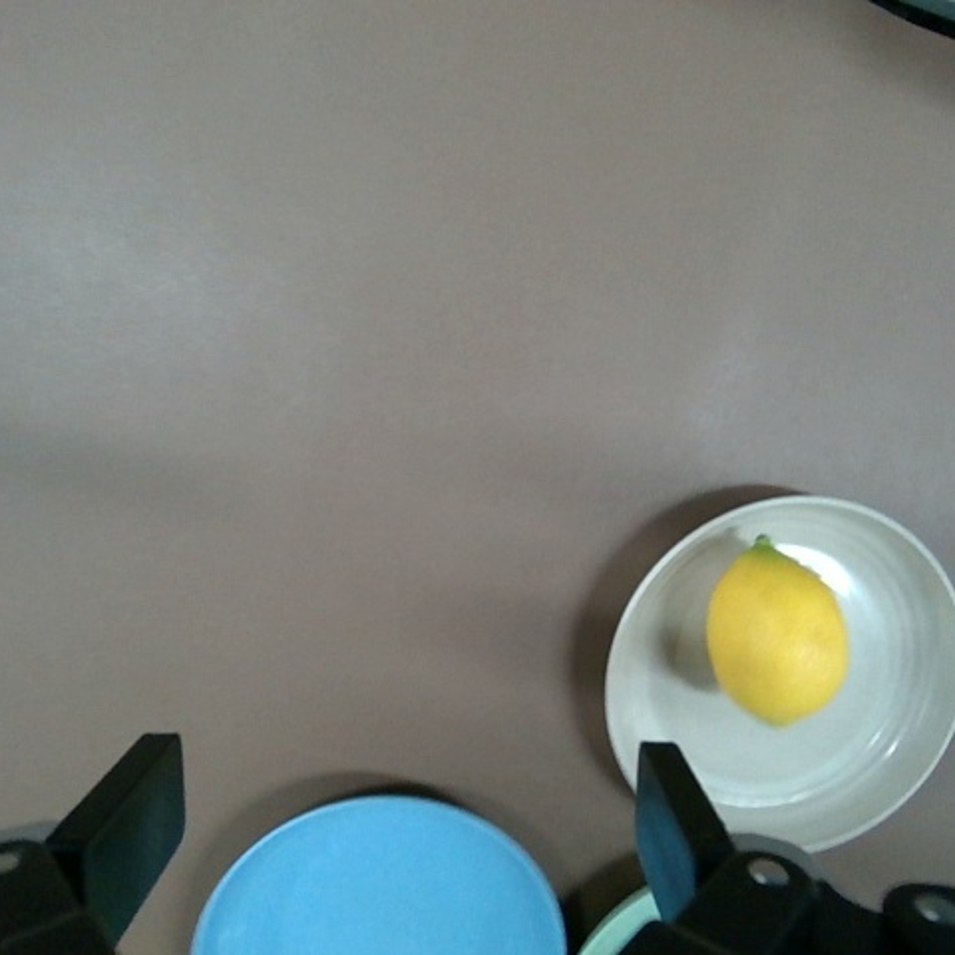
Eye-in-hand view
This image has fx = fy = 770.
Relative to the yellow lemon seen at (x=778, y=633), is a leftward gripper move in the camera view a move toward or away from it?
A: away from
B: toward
A

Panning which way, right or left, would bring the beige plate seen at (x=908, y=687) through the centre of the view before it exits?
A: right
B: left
A

